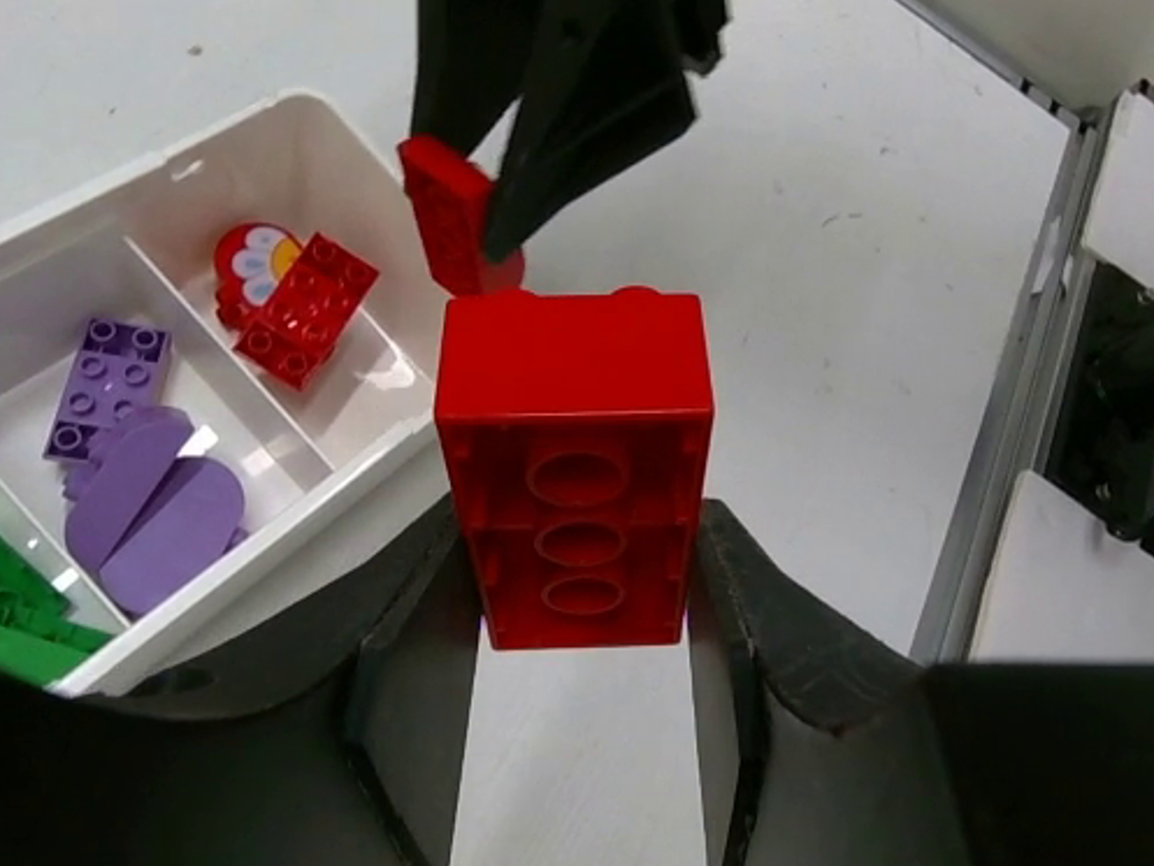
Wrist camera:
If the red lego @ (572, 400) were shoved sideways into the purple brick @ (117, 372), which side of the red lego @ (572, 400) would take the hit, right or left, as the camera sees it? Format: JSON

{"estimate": "left"}

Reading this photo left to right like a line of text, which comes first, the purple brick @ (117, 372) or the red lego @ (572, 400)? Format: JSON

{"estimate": "the purple brick"}

